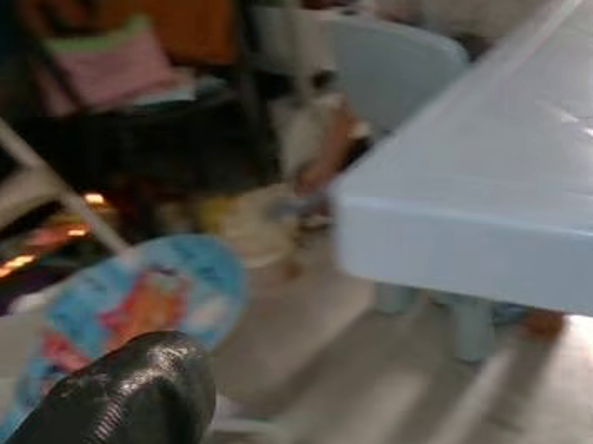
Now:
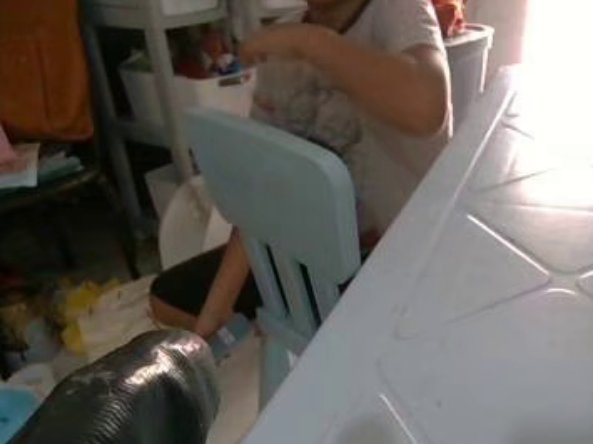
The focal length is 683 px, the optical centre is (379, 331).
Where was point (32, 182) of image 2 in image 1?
[190, 97]
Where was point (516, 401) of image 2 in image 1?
[592, 80]
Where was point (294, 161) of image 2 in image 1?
[421, 50]
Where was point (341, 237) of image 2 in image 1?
hidden
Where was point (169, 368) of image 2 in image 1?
on the gripper
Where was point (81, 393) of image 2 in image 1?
on the gripper
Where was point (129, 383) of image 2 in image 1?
on the gripper
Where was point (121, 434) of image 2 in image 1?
on the gripper
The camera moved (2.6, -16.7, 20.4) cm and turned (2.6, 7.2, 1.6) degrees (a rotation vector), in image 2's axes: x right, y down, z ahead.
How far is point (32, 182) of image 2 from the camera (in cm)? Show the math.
Same point in image 1: (190, 97)
Lens distortion: small
Corrected for the turn = (190, 97) rotated by (-2.6, -7.2, -1.6) degrees = (91, 128)
Parallax in x = 91 - 32 = 59 px
Pixels from centre = 91 - 379 = -288 px
Depth = (focal length * move right - pixels from centre * move ahead) / parallax = (683 * 2.6 - (-288) * 20.4) / 59 = (1775.8 - (-5875.2)) / 59 = 7651 / 59 = 129.7 cm
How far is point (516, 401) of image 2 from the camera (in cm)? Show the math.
Same point in image 1: (592, 80)
Lens distortion: small
Corrected for the turn = (592, 80) rotated by (-2.6, -7.2, -1.6) degrees = (492, 117)
Parallax in y = 117 - 401 = -284 px
Pixels from centre = 117 - 331 = -214 px
Depth = (focal length * move down - pixels from centre * move ahead) / parallax = (683 * (-16.7) - (-214) * 20.4) / (-284) = (-11406.1 - (-4365.6)) / (-284) = -7040.5 / (-284) = 24.8 cm
